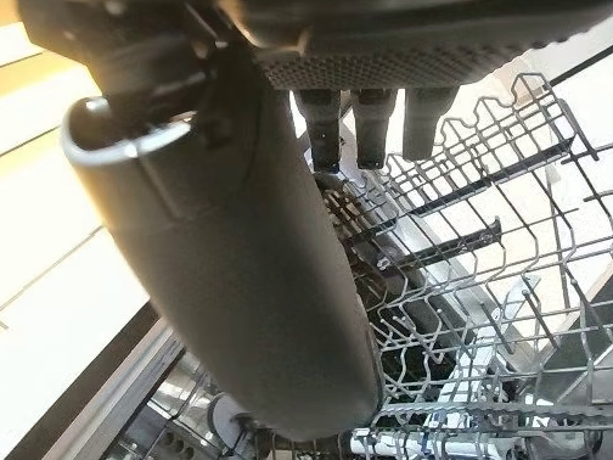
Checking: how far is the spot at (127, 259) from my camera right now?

6.4cm

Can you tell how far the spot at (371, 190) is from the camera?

49.3cm

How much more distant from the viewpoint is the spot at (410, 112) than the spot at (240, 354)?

5.9cm

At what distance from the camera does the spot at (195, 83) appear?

5.0cm

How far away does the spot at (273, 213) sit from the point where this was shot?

6.1cm

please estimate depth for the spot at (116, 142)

5.2cm

